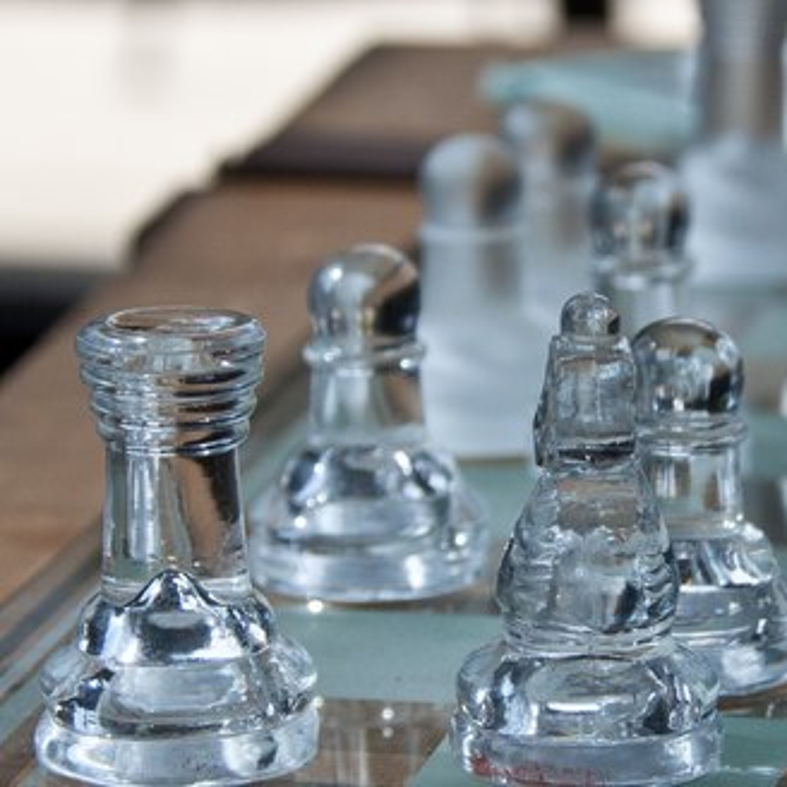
what depth is the chess piece base at (x=370, y=557) at
Report lengths in mm. About 533 millimeters
How much distance separates the camera from the spot at (x=677, y=349) in mm? About 505 millimeters
Guess how far the spot at (x=310, y=531) is from the lens. Report lengths in mm. About 535 millimeters
What distance separates the spot at (x=248, y=639) from the camera in mm? About 476 millimeters
What's the distance to the spot at (x=25, y=661) from the camera position in mm? About 501 millimeters
